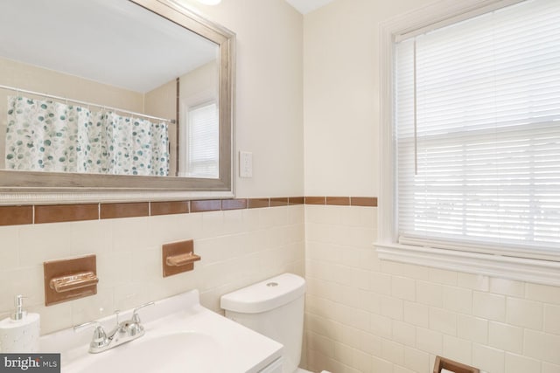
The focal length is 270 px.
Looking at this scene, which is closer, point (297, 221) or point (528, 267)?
point (528, 267)

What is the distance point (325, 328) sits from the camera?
5.46 feet

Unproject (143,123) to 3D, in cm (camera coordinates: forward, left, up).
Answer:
(101, 51, 24)

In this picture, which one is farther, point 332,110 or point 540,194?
point 332,110

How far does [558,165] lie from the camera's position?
3.46ft

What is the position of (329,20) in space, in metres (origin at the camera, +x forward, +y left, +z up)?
(1.64, -0.30, 1.01)

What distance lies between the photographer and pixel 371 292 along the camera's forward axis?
148 centimetres

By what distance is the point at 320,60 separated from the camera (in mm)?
1679

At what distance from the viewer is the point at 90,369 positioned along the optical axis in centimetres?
76

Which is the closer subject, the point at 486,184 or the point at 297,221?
the point at 486,184

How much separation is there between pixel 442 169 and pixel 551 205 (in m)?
0.41

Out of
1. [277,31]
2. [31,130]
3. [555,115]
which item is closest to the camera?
[31,130]

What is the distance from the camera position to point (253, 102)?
4.63 feet

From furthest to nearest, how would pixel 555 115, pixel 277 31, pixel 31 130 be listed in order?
pixel 277 31 > pixel 555 115 > pixel 31 130

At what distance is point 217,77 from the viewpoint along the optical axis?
1.23 meters

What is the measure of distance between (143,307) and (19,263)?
39cm

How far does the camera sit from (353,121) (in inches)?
60.7

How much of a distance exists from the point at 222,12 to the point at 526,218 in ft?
5.29

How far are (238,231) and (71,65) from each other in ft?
2.92

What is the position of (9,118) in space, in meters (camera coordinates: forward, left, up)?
(0.73, 0.74, 0.19)

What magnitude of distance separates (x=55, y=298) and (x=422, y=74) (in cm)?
173

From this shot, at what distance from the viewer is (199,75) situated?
3.87ft

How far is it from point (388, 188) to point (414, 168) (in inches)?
6.3
